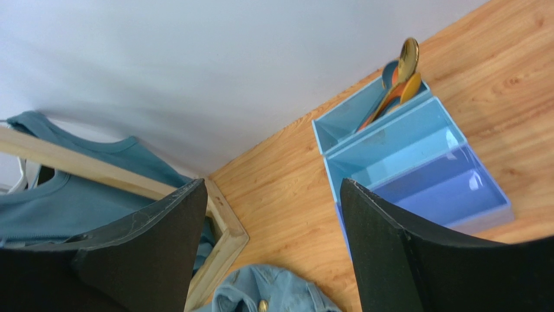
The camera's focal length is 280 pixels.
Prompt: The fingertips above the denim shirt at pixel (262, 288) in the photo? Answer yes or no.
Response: Yes

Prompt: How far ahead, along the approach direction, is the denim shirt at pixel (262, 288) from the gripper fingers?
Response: About 36 mm

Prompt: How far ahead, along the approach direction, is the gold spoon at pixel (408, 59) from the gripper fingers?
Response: About 235 mm

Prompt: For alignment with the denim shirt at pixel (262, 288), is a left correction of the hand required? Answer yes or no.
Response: Yes

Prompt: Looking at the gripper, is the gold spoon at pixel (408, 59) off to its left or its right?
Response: Right

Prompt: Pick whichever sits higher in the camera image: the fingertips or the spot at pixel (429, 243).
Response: The fingertips

